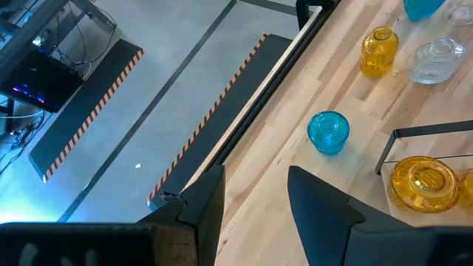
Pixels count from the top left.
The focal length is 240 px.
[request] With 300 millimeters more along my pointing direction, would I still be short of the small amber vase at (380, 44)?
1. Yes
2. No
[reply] 1. Yes
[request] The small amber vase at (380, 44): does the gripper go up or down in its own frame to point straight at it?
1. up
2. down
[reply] 1. up
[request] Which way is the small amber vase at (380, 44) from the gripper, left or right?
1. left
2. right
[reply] 2. right
